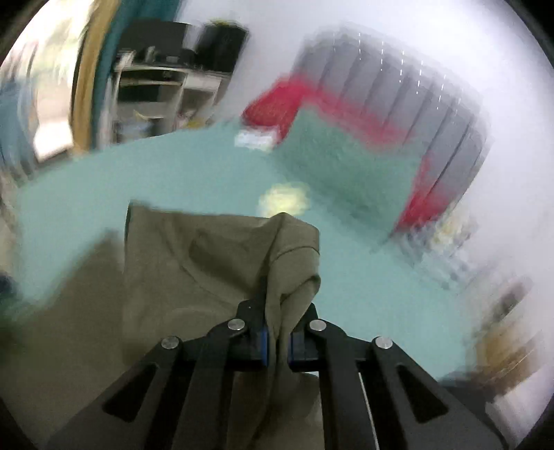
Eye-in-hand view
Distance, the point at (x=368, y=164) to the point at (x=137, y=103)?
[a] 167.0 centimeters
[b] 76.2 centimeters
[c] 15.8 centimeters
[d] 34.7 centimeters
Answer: a
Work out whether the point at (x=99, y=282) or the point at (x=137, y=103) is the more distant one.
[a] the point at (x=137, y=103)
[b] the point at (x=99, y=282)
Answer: a
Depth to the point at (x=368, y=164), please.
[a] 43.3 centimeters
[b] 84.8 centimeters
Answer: b
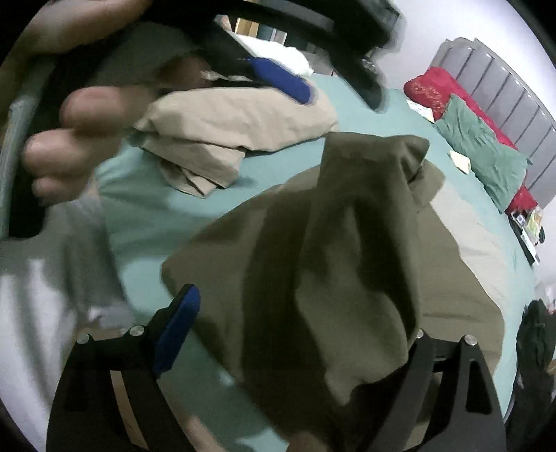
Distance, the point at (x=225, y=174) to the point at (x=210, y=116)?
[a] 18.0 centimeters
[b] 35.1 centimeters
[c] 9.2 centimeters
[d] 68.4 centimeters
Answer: c
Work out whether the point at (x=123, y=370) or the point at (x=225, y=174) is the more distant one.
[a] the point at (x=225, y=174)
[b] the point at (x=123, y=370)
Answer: a
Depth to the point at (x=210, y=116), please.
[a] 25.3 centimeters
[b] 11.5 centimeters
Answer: a
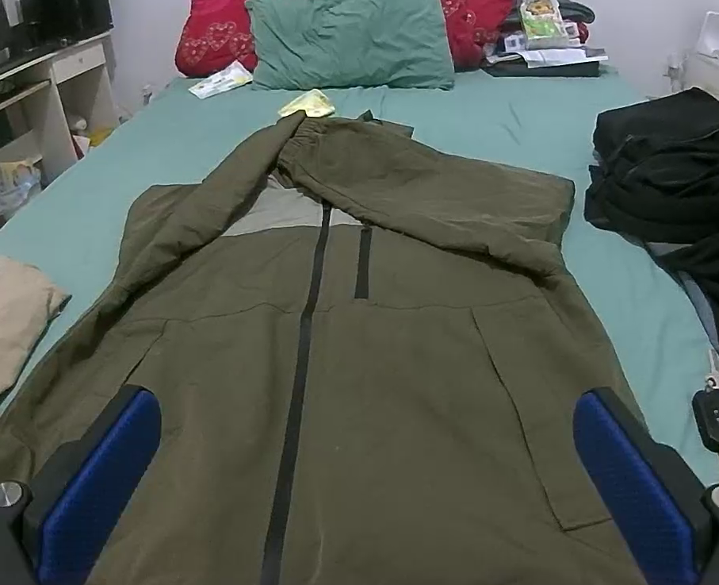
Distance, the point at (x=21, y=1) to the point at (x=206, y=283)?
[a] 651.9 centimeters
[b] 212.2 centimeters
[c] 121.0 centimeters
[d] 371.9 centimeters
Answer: b
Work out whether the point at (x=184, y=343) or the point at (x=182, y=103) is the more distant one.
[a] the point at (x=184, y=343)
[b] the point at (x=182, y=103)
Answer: b
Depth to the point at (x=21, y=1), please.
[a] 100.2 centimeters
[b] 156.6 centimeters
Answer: b
